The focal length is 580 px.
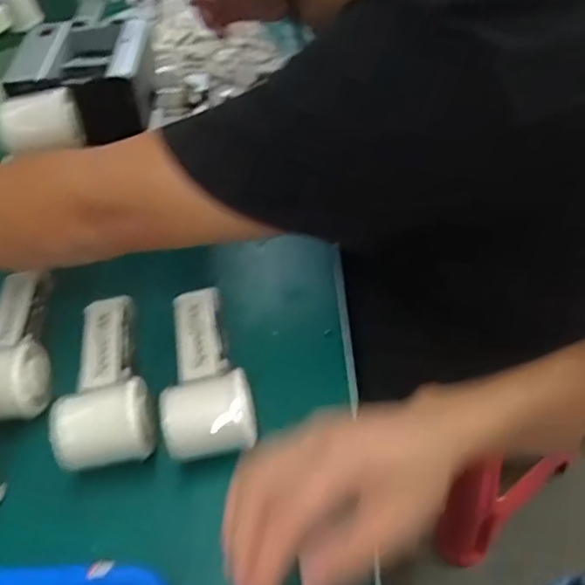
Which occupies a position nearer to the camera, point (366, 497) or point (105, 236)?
point (366, 497)

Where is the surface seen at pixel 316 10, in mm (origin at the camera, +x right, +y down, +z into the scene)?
(26, -309, 634)

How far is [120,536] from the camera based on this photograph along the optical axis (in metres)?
0.413

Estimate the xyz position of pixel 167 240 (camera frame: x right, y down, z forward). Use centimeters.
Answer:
(-9.1, -3.8, 41.9)

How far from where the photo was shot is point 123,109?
541mm

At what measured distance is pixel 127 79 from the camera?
1.730 feet

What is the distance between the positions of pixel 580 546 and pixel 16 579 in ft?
3.112

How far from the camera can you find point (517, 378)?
387 mm

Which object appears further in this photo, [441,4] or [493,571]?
[493,571]

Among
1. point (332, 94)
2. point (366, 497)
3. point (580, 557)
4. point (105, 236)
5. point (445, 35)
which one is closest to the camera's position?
point (366, 497)

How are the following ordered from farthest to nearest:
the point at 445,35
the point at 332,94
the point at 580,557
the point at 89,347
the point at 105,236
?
1. the point at 580,557
2. the point at 89,347
3. the point at 105,236
4. the point at 332,94
5. the point at 445,35

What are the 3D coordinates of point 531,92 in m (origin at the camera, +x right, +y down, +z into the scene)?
(0.152, -0.128, 0.368)

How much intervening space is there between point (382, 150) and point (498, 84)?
0.087m

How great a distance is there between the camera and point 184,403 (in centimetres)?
40.8

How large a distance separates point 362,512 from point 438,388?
0.112 meters

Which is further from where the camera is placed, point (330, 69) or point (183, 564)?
point (183, 564)

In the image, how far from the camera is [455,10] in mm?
332

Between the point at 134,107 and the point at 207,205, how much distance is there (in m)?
0.211

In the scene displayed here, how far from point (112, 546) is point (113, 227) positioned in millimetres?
226

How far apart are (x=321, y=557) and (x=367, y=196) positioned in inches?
10.81

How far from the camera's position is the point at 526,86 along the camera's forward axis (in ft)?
1.196

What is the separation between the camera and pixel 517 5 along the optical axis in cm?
34.2

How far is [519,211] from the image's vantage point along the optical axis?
1.528 feet
